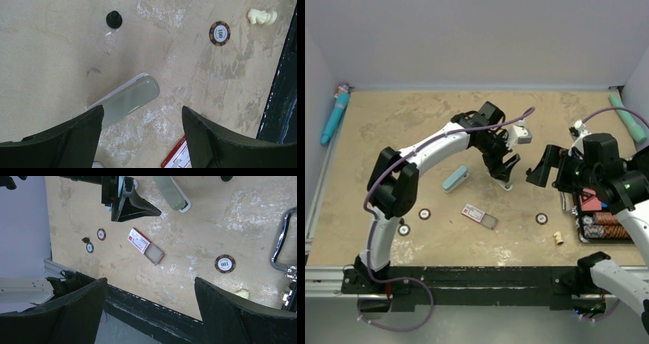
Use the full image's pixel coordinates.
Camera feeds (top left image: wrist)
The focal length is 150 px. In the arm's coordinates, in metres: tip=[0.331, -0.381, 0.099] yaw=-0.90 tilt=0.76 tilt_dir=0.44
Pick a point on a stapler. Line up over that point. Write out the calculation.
Stapler: pixel (129, 98)
Spot straight below the gripper: (137, 102)
Gap right in the picture: about -0.009 m
Gap up in the picture: about 0.006 m
Picture right, in the arm's axes = (cos(yaw), sin(yaw)) = (cos(-0.90), sin(-0.90)) = (0.622, -0.783)
Picture up, in the arm's axes = (-sin(yaw), cos(yaw)) = (0.783, 0.622)
Move = gap right * picture right + gap up * picture up = -0.009 * (0.622, -0.783) + 0.006 * (0.783, 0.622) = (-0.001, 0.011) m
New position = tip + move = (0.331, -0.381) + (-0.001, 0.011) = (0.330, -0.370) m
Length of the move = sqrt((-0.001)^2 + 0.011^2) = 0.011 m
Lined up before the move (within 0.02 m)? 0.011 < 0.02, so yes
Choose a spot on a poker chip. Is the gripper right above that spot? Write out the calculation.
Poker chip: pixel (220, 32)
Spot straight below the gripper: (137, 102)
Gap right in the picture: about 0.144 m
Gap up in the picture: about 0.100 m
Picture right, in the arm's axes = (cos(yaw), sin(yaw)) = (cos(-0.90), sin(-0.90)) = (0.622, -0.783)
Picture up, in the arm's axes = (-sin(yaw), cos(yaw)) = (0.783, 0.622)
Move = gap right * picture right + gap up * picture up = 0.144 * (0.622, -0.783) + 0.100 * (0.783, 0.622) = (0.168, -0.051) m
New position = tip + move = (0.331, -0.381) + (0.168, -0.051) = (0.499, -0.432) m
Length of the move = sqrt(0.168^2 + (-0.051)^2) = 0.176 m
Lined up (within 0.02 m)? 0.176 >= 0.02, so no
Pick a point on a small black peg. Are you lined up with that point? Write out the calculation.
Small black peg: pixel (114, 19)
Spot straight below the gripper: (137, 102)
Gap right in the picture: about -0.026 m
Gap up in the picture: about 0.105 m
Picture right, in the arm's axes = (cos(yaw), sin(yaw)) = (cos(-0.90), sin(-0.90)) = (0.622, -0.783)
Picture up, in the arm's axes = (-sin(yaw), cos(yaw)) = (0.783, 0.622)
Move = gap right * picture right + gap up * picture up = -0.026 * (0.622, -0.783) + 0.105 * (0.783, 0.622) = (0.066, 0.086) m
New position = tip + move = (0.331, -0.381) + (0.066, 0.086) = (0.397, -0.295) m
Length of the move = sqrt(0.066^2 + 0.086^2) = 0.108 m
Lined up (within 0.02 m)? 0.108 >= 0.02, so no
